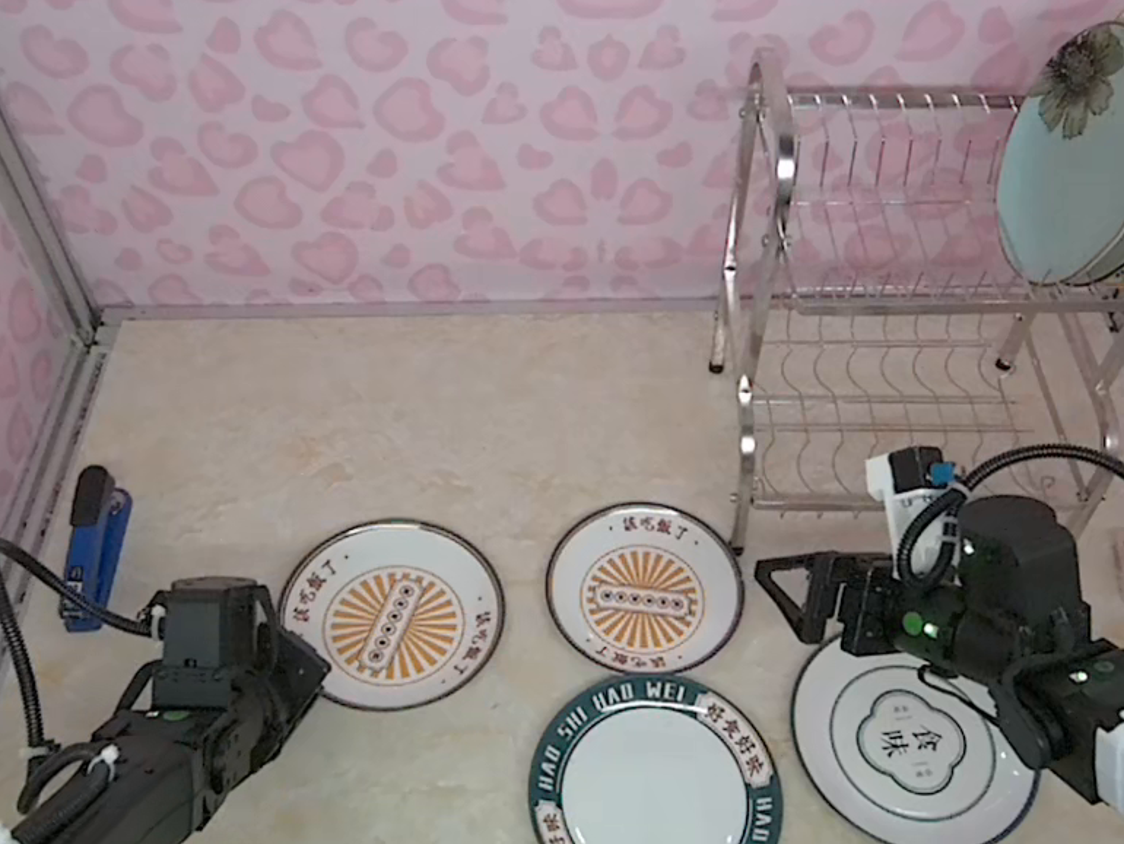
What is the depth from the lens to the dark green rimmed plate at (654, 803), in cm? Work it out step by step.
Real span ~ 20.1 cm
Edges: (527, 803), (781, 803)
Apparent span = 781 - 527 = 254 px
Focal length ~ 1090 px
Depth = focal length * real span / apparent span = 1090 * 20.1 / 254 = 86.3 cm
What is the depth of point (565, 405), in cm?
114.5
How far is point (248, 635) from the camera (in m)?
0.741
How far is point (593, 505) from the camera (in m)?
1.059
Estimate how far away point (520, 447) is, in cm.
111.7
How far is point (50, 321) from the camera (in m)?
1.221
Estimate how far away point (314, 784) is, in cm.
89.2
